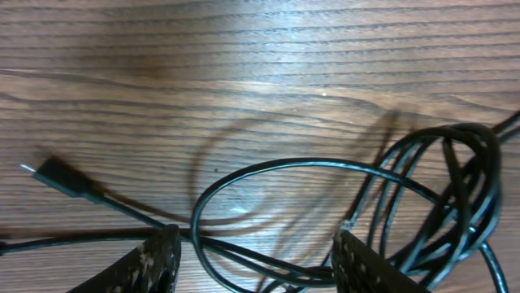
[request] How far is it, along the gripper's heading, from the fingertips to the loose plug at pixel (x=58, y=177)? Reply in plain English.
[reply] Ignoring sideways offset, the loose plug at pixel (x=58, y=177) is ahead of the fingertips along the gripper's pointing direction by 4.8 centimeters.
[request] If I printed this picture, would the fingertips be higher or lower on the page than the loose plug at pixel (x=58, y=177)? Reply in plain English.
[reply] The fingertips are lower in the picture.
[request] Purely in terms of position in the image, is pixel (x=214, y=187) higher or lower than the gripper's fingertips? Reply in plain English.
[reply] Pixel (x=214, y=187) is higher in the image.
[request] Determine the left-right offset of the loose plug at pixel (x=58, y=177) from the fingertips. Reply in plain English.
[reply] Compared with the fingertips, the loose plug at pixel (x=58, y=177) sits off to the side by 10.8 centimeters to the left.
